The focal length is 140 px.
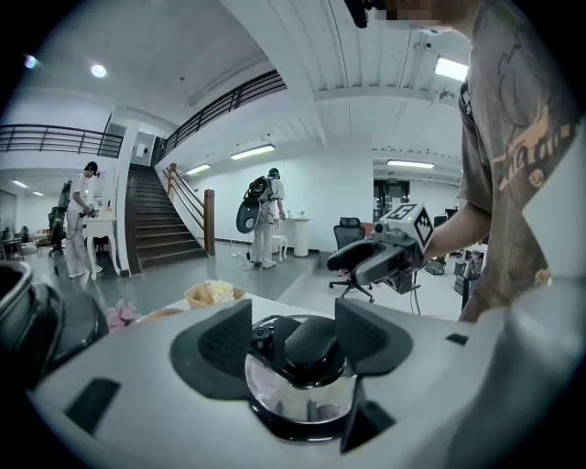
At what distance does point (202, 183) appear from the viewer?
4136 millimetres

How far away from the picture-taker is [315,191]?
290.3 centimetres

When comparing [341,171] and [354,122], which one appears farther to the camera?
[341,171]

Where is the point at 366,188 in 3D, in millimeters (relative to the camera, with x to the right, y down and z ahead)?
(1489, -901, 2550)

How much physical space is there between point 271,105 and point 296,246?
2.578 m

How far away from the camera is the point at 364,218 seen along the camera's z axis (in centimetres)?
262.9

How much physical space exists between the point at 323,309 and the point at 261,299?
1.362 metres

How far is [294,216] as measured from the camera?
2932mm

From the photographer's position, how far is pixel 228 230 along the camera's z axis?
388.9 centimetres

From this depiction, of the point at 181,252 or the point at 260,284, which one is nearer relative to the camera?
the point at 260,284

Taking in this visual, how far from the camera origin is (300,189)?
301.1 centimetres

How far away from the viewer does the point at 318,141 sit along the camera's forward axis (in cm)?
275.2

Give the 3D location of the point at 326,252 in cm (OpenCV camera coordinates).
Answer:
(71.6, 43.8, 294.5)

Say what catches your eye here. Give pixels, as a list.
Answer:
- lid (301, 389)

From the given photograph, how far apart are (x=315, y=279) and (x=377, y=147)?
342.3cm

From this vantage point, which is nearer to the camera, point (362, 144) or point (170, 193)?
point (362, 144)

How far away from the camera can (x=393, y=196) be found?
4.360m

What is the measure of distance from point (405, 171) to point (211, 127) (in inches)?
210.52
